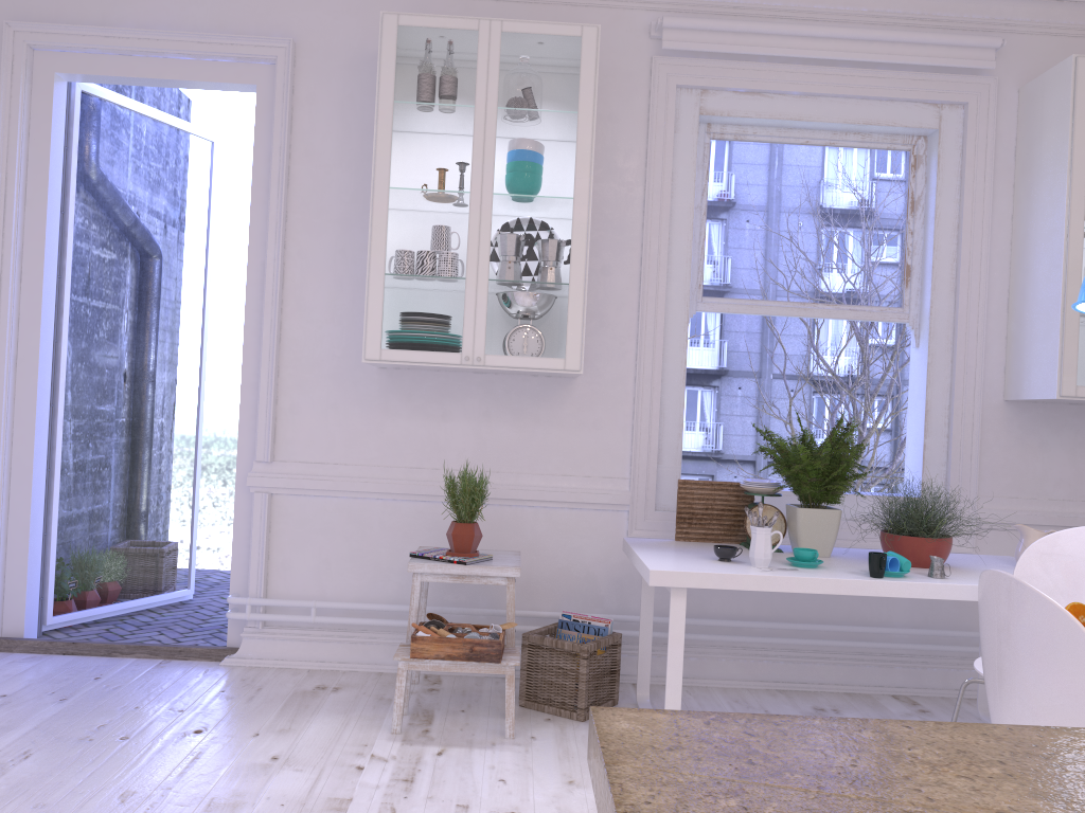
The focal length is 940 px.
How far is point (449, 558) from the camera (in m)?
3.425
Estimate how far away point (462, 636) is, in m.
3.136
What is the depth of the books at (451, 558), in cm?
342.9
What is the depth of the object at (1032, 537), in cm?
334.5
